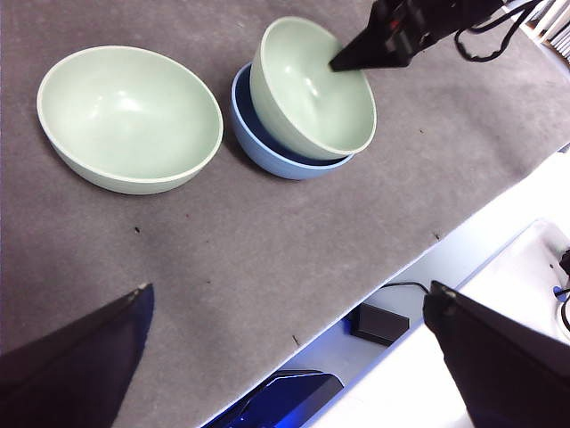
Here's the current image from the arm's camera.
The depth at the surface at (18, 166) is 0.319 m.
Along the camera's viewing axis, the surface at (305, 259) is 0.384 m out.
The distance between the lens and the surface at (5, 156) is 0.319 m.
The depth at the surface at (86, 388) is 0.091 m.
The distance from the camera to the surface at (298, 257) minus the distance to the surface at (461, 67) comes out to -0.316 m.
